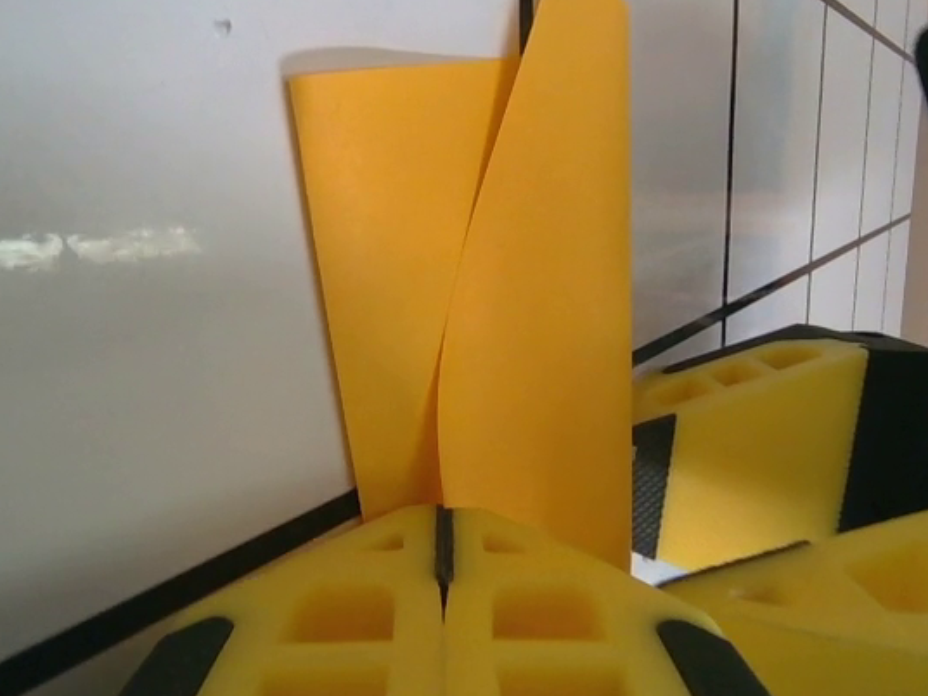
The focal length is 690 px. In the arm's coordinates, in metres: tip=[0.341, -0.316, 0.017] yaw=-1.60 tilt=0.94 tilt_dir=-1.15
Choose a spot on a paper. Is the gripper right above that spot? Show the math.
Paper: pixel (473, 272)
Spot straight below the gripper: (445, 542)
Gap right in the image ≈ 0.010 m
Gap up in the image ≈ 0.036 m
Image right, in the arm's axes = (cos(yaw), sin(yaw)) = (cos(-1.60), sin(-1.60)) = (-0.029, -1.000)
Image up, in the arm's axes = (-sin(yaw), cos(yaw)) = (1.000, -0.029)
Move = gap right × image right + gap up × image up = 0.010 × (-0.029, -1.000) + 0.036 × (1.000, -0.029) = (0.036, -0.011) m
Goal = tip + move = (0.341, -0.316) + (0.036, -0.011) = (0.377, -0.327) m
Distance to move = √(0.036² + (-0.011)²) = 0.038 m
Lined up (within 0.02 m)? 0.038 ≥ 0.02, so no
